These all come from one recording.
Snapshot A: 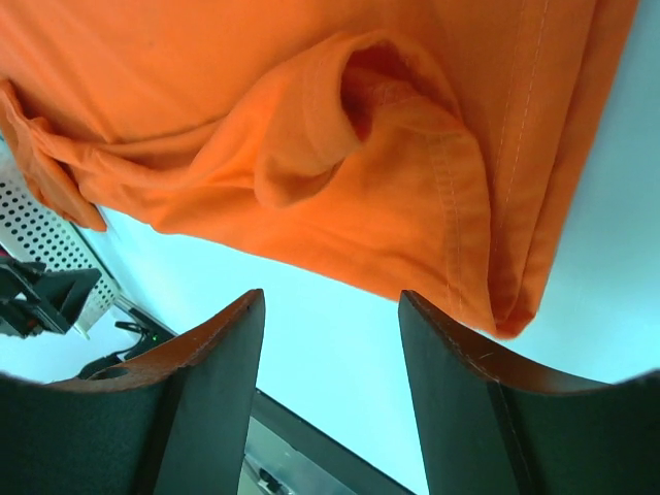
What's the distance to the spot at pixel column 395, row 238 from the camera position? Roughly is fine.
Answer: about 179 millimetres
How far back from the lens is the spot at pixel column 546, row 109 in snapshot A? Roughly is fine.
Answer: about 112 millimetres
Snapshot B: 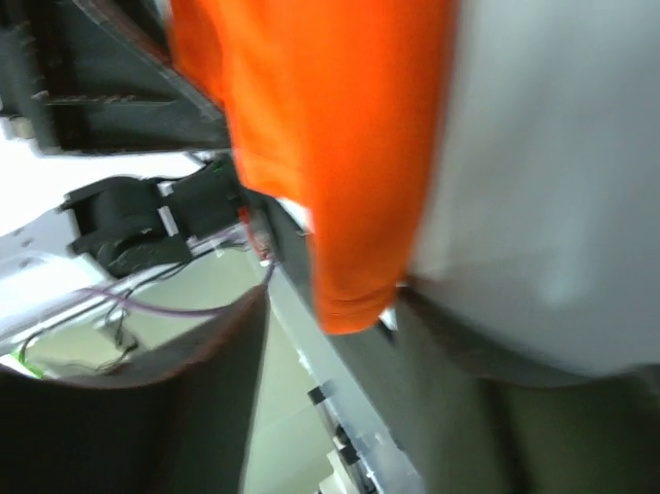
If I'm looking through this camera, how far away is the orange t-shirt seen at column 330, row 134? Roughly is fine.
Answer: about 110 millimetres
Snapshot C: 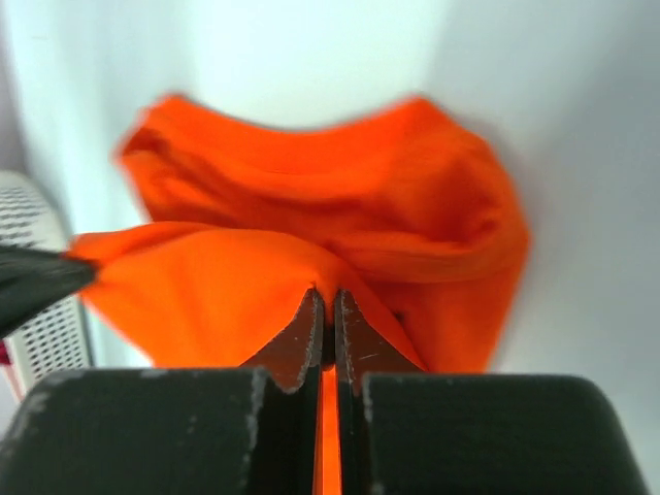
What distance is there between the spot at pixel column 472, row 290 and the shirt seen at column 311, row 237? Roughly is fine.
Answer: about 76 millimetres
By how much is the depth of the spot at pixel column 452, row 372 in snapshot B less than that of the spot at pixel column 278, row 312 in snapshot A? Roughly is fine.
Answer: 253 millimetres
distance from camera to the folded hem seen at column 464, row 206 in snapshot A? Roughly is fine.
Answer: about 144 millimetres
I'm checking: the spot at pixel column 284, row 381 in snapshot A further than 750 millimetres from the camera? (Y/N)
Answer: N
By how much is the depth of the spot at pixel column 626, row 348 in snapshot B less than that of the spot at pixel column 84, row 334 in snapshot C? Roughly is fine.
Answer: 484 millimetres
